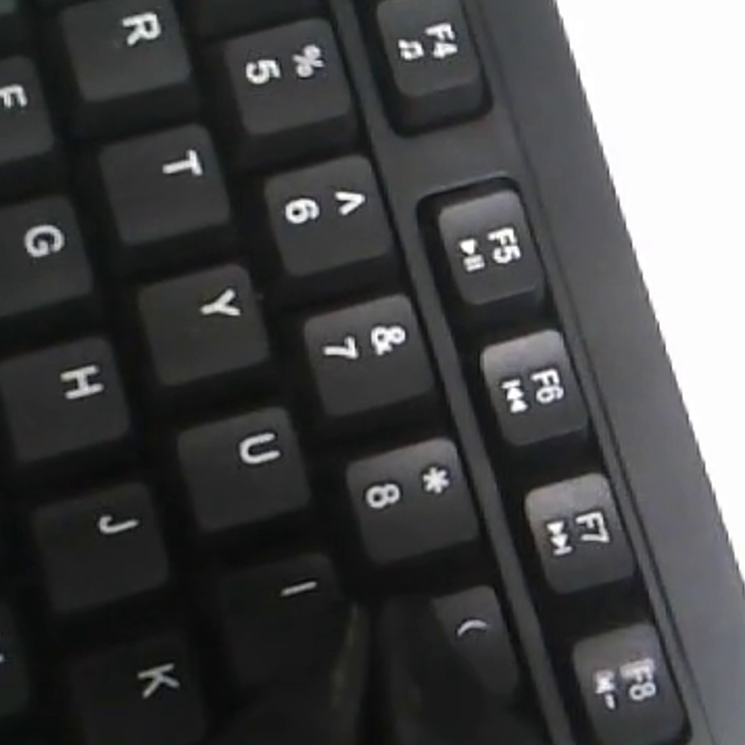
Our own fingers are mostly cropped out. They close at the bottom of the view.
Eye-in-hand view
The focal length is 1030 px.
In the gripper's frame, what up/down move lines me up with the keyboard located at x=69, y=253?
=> up by 5.0cm
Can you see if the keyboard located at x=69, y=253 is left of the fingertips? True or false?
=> true
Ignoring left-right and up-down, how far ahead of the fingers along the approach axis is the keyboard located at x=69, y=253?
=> approximately 2.9cm
